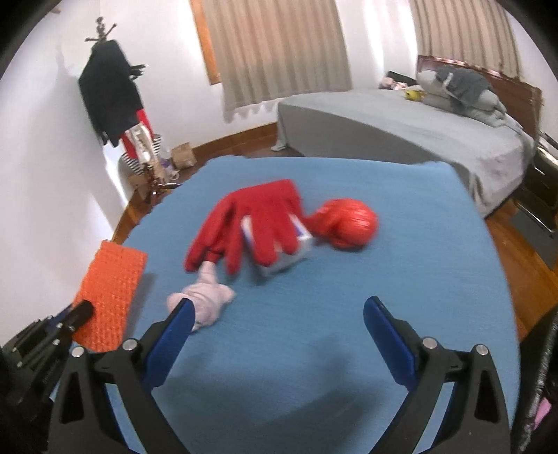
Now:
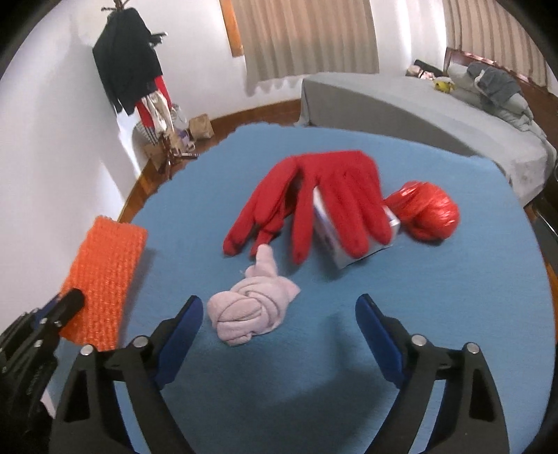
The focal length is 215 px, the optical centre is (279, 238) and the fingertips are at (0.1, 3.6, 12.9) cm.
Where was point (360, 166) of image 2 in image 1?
[282, 194]
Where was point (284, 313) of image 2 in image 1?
[220, 309]
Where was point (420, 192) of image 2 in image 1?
[336, 209]
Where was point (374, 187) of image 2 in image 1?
[290, 210]
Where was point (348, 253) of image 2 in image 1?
[261, 264]
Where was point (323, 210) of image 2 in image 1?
[249, 232]
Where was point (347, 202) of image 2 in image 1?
[264, 225]
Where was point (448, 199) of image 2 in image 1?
[365, 211]
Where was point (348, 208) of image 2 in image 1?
[264, 230]
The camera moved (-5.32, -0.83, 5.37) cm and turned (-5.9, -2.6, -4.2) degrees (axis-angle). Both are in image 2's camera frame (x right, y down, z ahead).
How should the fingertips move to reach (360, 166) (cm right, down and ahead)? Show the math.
Same point in image 1: (282, 194)
Lens distortion: too large to triangulate
Depth ≈ 16.8 cm
Right of the camera ≈ 7.0 cm
Down from the camera ≈ -6.1 cm
From the fingertips = (right, down, depth) - fingertips = (7.0, -6.1, 16.8) - (0.1, 3.6, 12.9) = (6.9, -9.7, 3.9) cm
Between the fingers? no
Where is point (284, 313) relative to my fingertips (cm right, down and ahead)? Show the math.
Same point in image 1: (220, 309)
Lens distortion: too large to triangulate
Depth ≈ 13.9 cm
Right of the camera ≈ 0.3 cm
Down from the camera ≈ 5.1 cm
From the fingertips = (right, down, depth) - fingertips = (0.3, 5.1, 13.9) - (0.1, 3.6, 12.9) = (0.2, 1.5, 1.0) cm
Between the fingers? maybe
